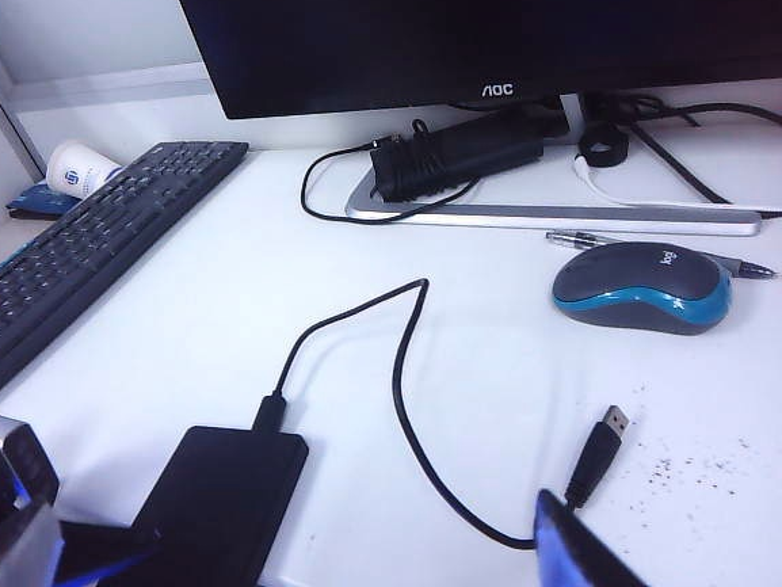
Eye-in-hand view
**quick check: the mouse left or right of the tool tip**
right

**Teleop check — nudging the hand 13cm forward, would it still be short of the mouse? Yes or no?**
yes

